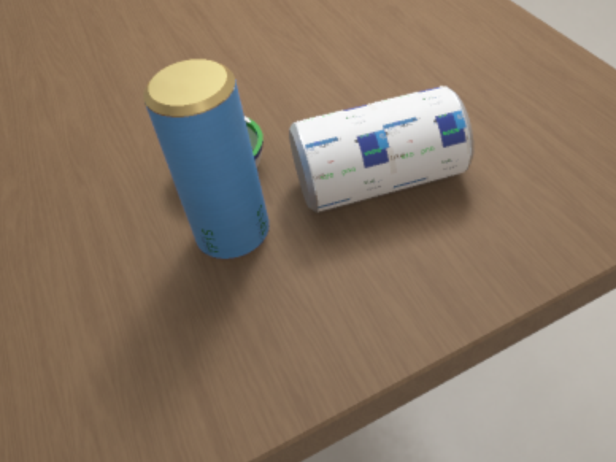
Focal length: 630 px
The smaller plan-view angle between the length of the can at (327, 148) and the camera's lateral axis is 14 degrees.
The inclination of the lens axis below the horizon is 48 degrees.
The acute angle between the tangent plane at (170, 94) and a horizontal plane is 0 degrees.
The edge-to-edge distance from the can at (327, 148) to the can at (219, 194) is 3.0 centimeters.
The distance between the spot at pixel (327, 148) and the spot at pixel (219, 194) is 7.9 centimeters.
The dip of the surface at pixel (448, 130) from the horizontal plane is 48 degrees.
